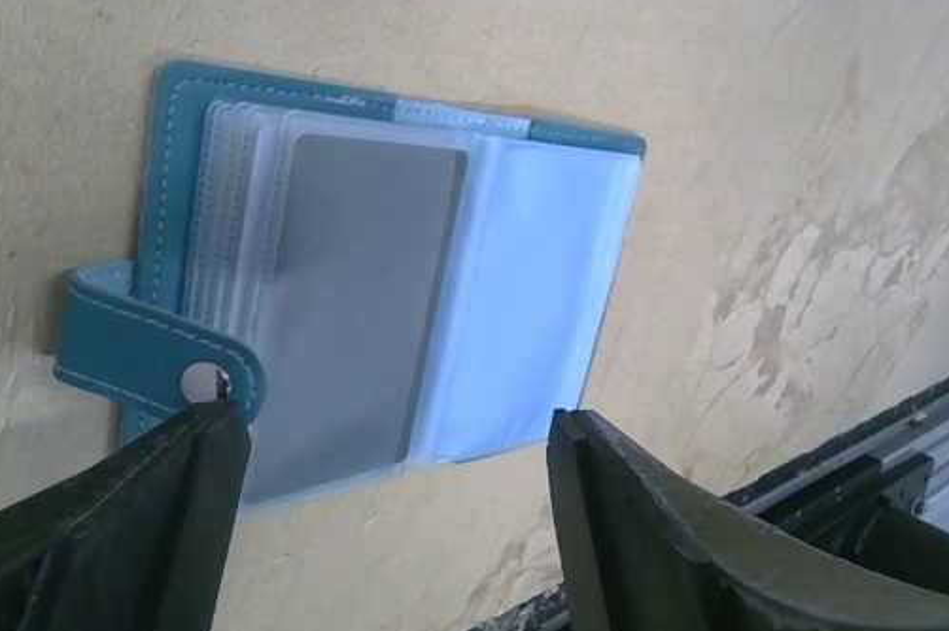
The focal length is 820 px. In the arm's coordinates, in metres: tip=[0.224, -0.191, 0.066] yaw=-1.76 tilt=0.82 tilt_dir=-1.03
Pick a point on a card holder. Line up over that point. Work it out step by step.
Card holder: pixel (373, 267)
Going straight down, the gripper lands at: (283, 347)
Error right in the image ≈ 0.025 m
Error up in the image ≈ 0.014 m
Image right, in the arm's axes = (cos(yaw), sin(yaw)) = (cos(-1.76), sin(-1.76)) = (-0.188, -0.982)
Image up, in the arm's axes = (-sin(yaw), cos(yaw)) = (0.982, -0.188)
Move = error right · image right + error up · image up = 0.025 · (-0.188, -0.982) + 0.014 · (0.982, -0.188) = (0.009, -0.027) m
Goal = tip + move = (0.224, -0.191) + (0.009, -0.027) = (0.233, -0.218) m
Distance to move = √(0.009² + (-0.027)²) = 0.028 m
Lined up to begin with (within 0.02 m)? 0.028 ≥ 0.02, so no
